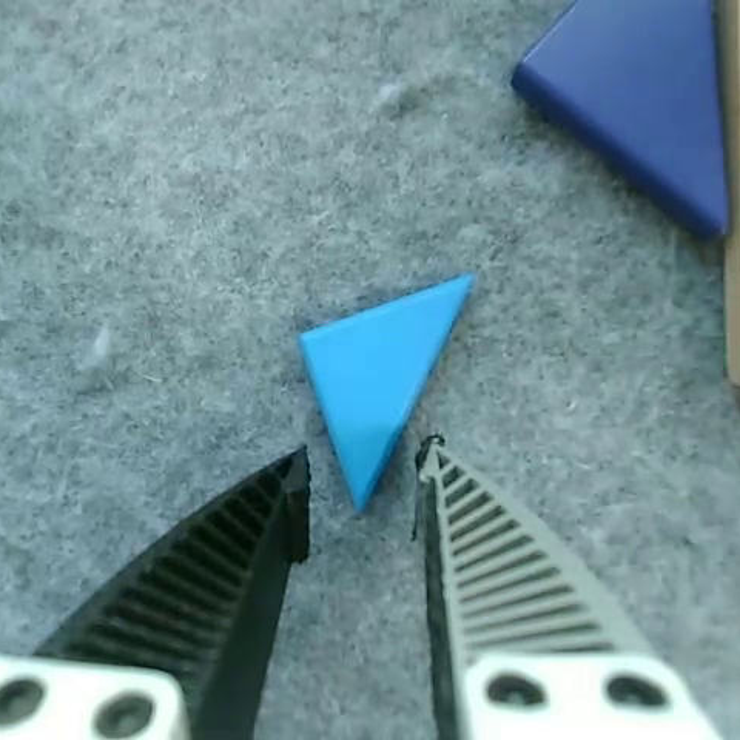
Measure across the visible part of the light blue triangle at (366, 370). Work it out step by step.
Actual size ≈ 2.5 cm
Edges: (299, 338), (418, 395)
Size in pixels = sqrt((418 - 299)^2 + (395 - 338)^2) = 132 px
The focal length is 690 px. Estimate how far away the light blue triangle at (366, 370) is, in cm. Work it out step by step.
Distance = focal length * actual size / size in pixels = 690 * 2.5 / 132 = 13.1 cm
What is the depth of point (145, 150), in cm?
14.6
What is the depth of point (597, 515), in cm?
12.8
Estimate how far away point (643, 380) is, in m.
0.128
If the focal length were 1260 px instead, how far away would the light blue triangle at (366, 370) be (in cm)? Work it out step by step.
Distance = focal length * actual size / size in pixels = 1260 * 2.5 / 132 = 23.9 cm
